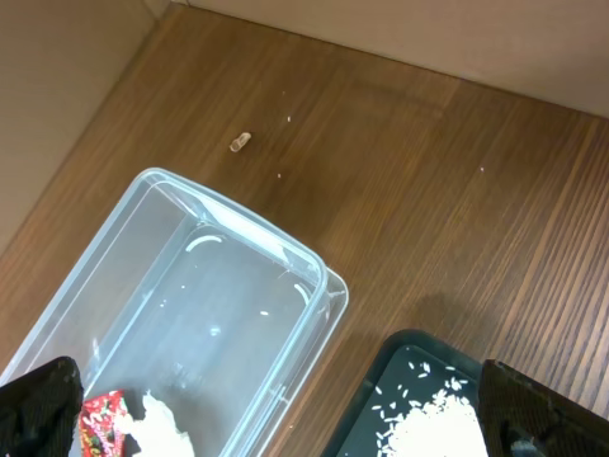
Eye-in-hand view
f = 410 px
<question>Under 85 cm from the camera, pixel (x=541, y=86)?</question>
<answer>Yes.</answer>
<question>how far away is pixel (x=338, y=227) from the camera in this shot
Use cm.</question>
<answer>39.6 cm.</answer>
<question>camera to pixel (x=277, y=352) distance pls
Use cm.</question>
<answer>36.8 cm.</answer>
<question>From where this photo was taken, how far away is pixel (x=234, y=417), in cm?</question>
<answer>35.9 cm.</answer>
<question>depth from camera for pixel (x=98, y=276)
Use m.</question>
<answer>0.347 m.</answer>
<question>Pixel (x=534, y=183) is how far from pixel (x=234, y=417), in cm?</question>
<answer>33.5 cm.</answer>
